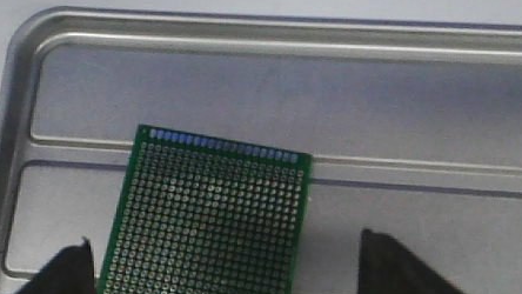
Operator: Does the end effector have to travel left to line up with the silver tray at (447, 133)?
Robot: No.
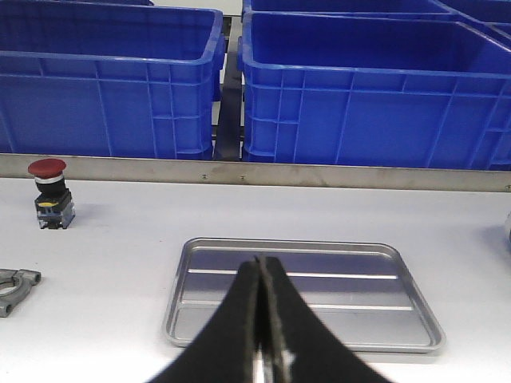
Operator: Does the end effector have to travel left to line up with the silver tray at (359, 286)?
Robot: No.
